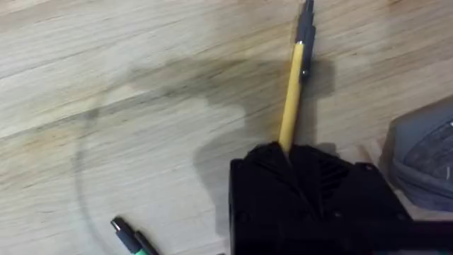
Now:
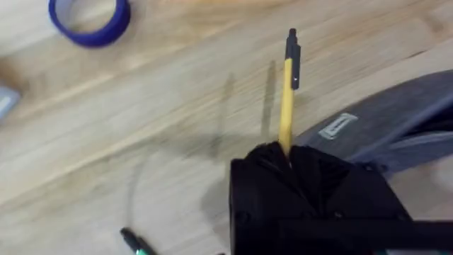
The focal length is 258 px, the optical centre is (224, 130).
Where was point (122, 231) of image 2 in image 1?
[114, 220]
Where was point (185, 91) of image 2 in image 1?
[226, 19]
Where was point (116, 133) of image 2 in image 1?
[109, 75]
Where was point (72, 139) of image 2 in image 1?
[40, 76]
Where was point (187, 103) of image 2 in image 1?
[226, 40]
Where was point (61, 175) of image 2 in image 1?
[25, 129]
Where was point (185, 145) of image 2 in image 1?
[216, 108]
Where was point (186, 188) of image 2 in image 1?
[211, 171]
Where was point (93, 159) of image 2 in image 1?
[73, 111]
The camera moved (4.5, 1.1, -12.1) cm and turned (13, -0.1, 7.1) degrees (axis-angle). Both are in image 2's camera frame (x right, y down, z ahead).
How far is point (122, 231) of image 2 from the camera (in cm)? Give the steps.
In image 1: (114, 220)
Lens distortion: small
With the camera's turn undone = (114, 220) rotated by (-13, 0.1, -7.1) degrees = (118, 308)
Disparity in y = 308 - 231 = 77 px
Pixels from centre = 308 - 130 = 178 px
Depth = (focal length * move down - pixels from centre * move ahead) / disparity = (258 * 1.1 - 178 * (-12.1)) / 77 = (283.8 - (-2153.8)) / 77 = 2437.6 / 77 = 31.7 cm
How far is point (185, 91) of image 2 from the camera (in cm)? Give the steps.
In image 1: (226, 19)
Lens distortion: small
With the camera's turn undone = (226, 19) rotated by (-13, 0.1, -7.1) degrees = (217, 84)
Disparity in x = 217 - 185 = 32 px
Pixels from centre = 217 - 224 = -7 px
Depth = (focal length * move right - pixels from centre * move ahead) / disparity = (258 * 4.5 - (-7) * (-12.1)) / 32 = (1161 - 84.7) / 32 = 1076.3 / 32 = 33.6 cm
